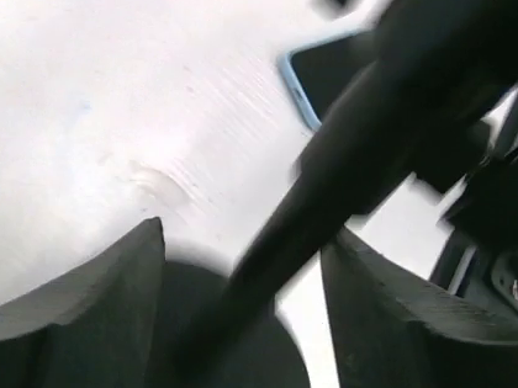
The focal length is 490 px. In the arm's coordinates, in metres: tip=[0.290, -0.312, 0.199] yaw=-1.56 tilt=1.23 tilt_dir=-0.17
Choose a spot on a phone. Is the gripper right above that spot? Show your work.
Phone: pixel (318, 70)
Spot straight below the gripper: (240, 229)
Offset right in the picture ≈ 0.151 m
Offset up in the picture ≈ 0.175 m
Picture right, in the arm's axes = (cos(yaw), sin(yaw)) = (cos(-1.56), sin(-1.56)) = (0.011, -1.000)
Picture up, in the arm's axes = (-sin(yaw), cos(yaw)) = (1.000, 0.011)
Move = offset right × picture right + offset up × picture up = 0.151 × (0.011, -1.000) + 0.175 × (1.000, 0.011) = (0.177, -0.149) m
Goal = tip + move = (0.290, -0.312) + (0.177, -0.149) = (0.467, -0.461) m
Length of the move = √(0.177² + (-0.149)²) = 0.231 m
Lined up (within 0.02 m)? 0.231 ≥ 0.02, so no
